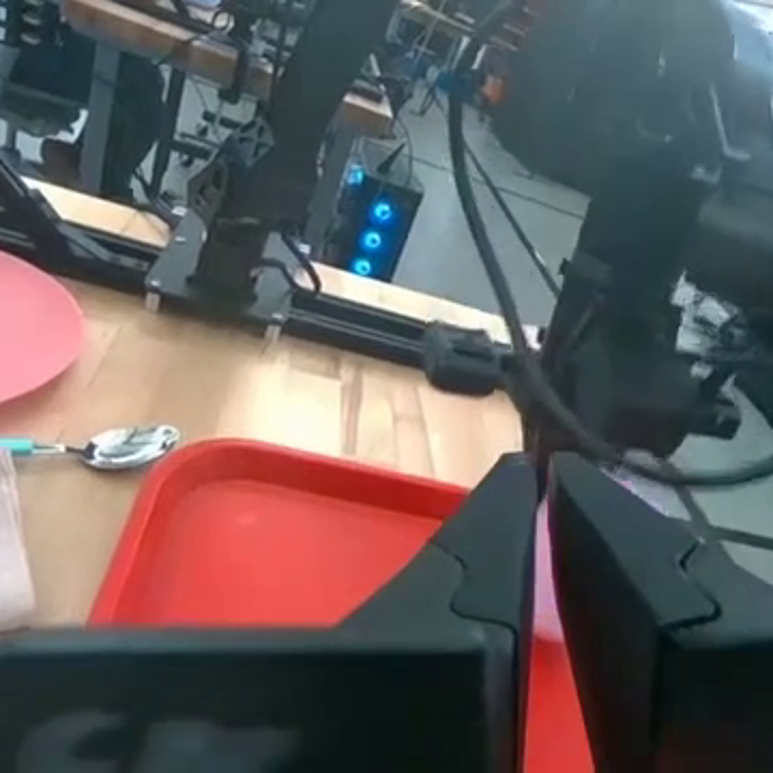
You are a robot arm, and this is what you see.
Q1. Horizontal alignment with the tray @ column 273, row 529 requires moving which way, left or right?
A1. Left, judging by the image.

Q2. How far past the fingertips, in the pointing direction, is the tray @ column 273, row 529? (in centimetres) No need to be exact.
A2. Looks like 30 centimetres.

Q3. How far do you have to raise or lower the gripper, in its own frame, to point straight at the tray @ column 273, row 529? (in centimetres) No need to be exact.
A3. Go 19 centimetres down.

